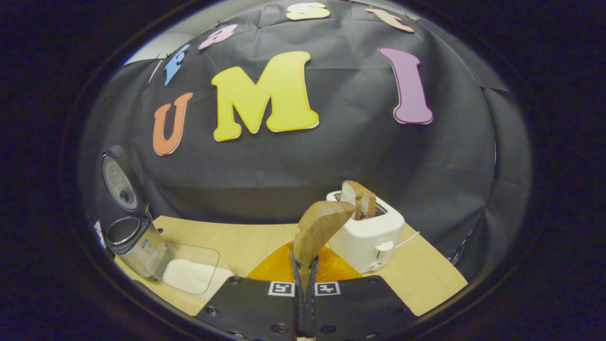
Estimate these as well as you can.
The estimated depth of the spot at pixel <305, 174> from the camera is 0.447m.
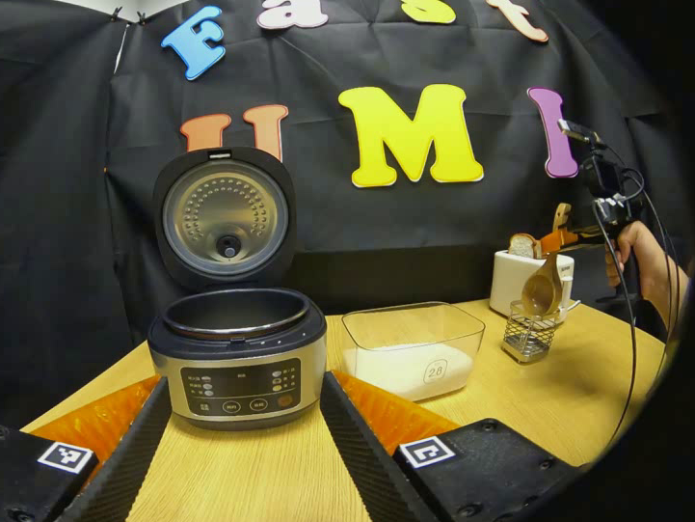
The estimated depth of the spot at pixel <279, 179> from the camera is 0.410m.
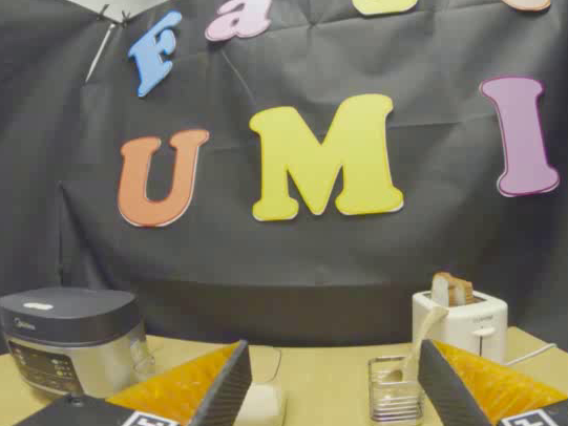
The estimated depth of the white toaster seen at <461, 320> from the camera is 0.419m.
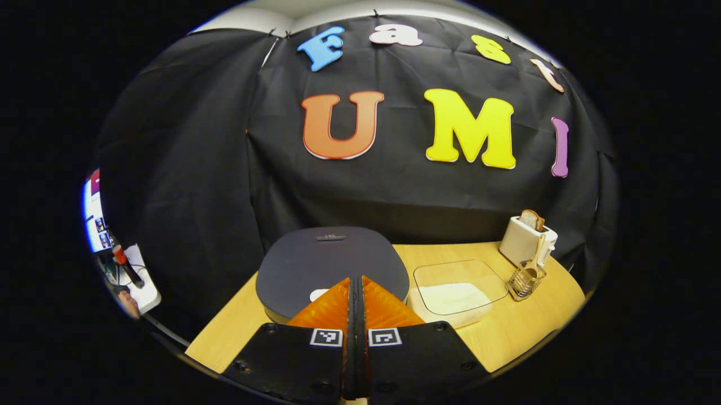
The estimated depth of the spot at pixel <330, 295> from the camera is 0.112m.
